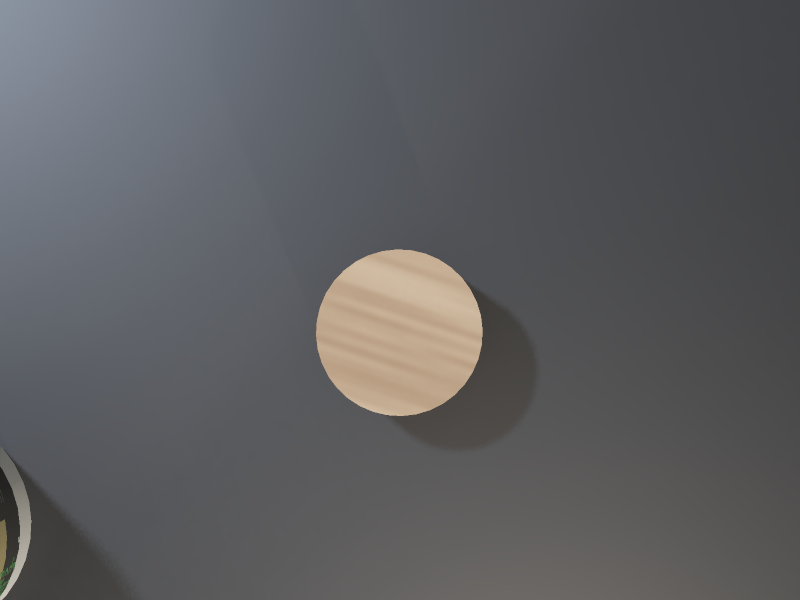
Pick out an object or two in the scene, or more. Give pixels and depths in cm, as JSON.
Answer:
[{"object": "cylinder", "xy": [399, 332], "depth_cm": 45.5}]

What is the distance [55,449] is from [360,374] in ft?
0.30

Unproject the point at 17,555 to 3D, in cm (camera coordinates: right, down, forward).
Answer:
(-9.6, 6.4, 48.2)

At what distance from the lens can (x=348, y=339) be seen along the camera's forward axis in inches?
17.93

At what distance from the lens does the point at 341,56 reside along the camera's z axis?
0.49m

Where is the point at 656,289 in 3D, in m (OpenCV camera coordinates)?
(0.066, -0.003, 0.495)

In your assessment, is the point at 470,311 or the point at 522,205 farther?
the point at 522,205

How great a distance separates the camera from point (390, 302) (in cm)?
45.5

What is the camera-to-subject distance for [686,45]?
49.5cm

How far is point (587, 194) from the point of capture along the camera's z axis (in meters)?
0.49

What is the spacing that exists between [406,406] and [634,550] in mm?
82

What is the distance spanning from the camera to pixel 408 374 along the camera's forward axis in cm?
45.6

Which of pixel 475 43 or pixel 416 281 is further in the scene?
pixel 475 43

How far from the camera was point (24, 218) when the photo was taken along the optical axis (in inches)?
19.50

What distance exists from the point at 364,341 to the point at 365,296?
1.1cm

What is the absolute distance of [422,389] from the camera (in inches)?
17.93

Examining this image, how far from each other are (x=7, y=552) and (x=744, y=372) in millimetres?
192
